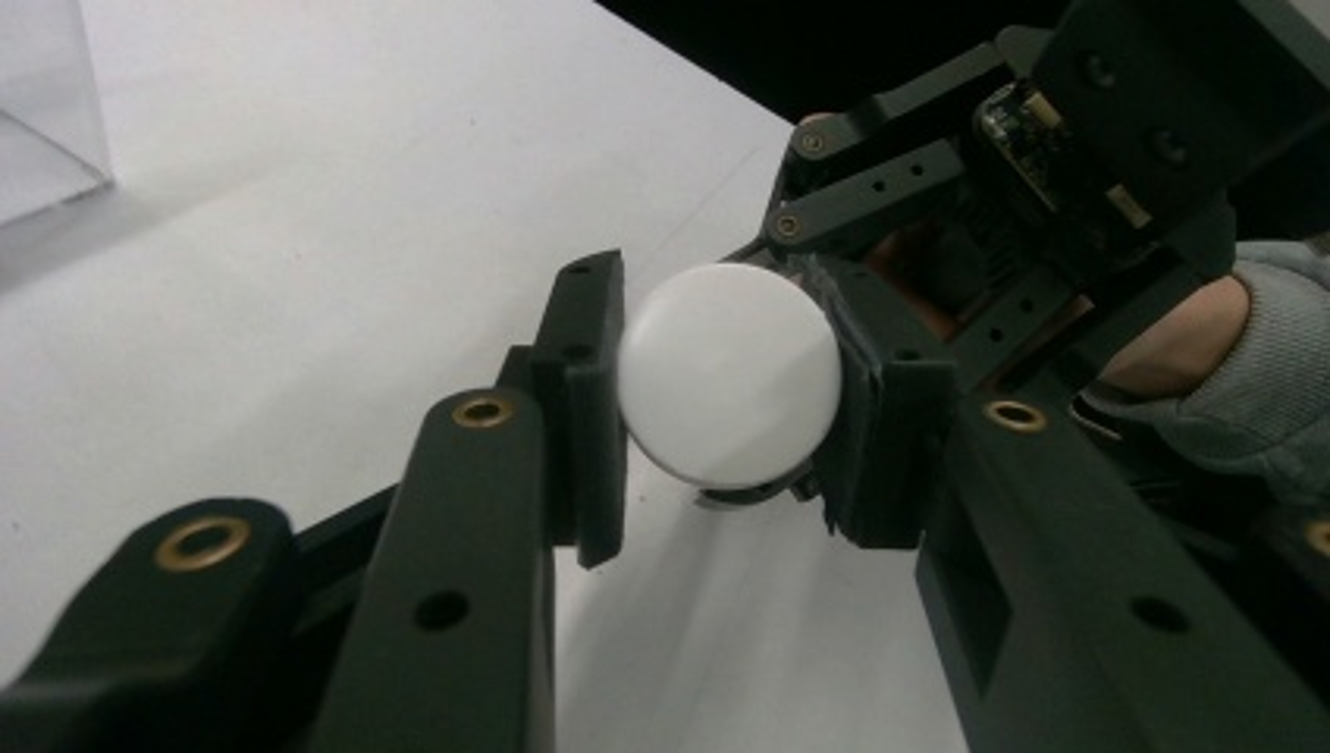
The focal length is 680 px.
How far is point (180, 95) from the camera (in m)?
0.253
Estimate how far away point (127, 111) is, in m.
0.237
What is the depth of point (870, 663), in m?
0.208
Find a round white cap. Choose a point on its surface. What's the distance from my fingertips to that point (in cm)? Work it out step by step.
Where the fingertips would meet: pixel (695, 347), depth ~ 10.8 cm
Round white cap: pixel (726, 349), depth ~ 9.4 cm
Ahead = object depth - fingertip depth = 9.4 - 10.8 = -1.4 cm
Right of the fingertips ~ 0.4 cm
Down from the fingertips ~ 0.1 cm
Distance = sqrt(ahead**2 + right**2 + down**2) = sqrt((-1.4)**2 + 0.4**2 + 0.1**2) = 1.5 cm
